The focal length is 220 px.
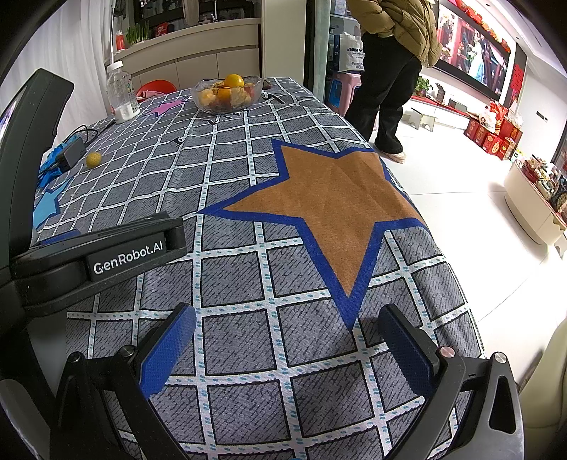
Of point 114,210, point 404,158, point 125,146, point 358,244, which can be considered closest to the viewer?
point 358,244

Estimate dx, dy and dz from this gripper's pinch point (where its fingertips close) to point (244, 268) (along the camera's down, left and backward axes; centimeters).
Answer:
(-2.0, 2.5, -0.6)

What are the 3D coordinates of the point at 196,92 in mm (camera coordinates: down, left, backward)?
(-253, 145, -287)

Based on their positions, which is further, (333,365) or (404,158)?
(404,158)

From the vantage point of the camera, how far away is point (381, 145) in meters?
1.22

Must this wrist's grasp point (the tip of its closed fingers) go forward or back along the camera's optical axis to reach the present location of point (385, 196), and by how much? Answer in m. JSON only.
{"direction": "forward", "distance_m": 0.038}

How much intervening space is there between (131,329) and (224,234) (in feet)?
0.31

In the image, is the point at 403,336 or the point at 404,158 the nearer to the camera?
the point at 403,336

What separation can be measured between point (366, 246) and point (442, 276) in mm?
61

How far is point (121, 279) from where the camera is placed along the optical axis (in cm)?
7.3

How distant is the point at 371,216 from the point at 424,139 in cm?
215.9

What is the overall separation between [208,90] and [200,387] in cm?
38.8

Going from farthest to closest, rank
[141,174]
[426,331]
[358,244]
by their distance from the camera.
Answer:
[141,174] → [358,244] → [426,331]

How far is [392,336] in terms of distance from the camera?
0.291 ft

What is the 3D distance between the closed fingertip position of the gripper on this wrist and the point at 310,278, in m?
0.02

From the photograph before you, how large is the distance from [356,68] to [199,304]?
68.08 inches

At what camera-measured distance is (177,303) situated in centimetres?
11.9

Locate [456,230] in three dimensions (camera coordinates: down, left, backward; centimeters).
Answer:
(-5.9, -92.4, -89.0)

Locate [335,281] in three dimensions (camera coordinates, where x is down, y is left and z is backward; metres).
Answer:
(0.024, -0.031, -0.128)

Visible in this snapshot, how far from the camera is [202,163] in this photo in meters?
0.21

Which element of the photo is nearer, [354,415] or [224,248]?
[354,415]

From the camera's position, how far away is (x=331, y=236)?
0.15m

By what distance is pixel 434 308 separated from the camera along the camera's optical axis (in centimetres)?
10.8

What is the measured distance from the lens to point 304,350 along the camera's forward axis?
0.10 metres

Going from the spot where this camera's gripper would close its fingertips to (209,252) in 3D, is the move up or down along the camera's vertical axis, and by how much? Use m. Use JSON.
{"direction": "up", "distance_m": 0.029}

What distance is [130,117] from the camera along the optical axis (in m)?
0.38

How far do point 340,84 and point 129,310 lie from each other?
1763 mm
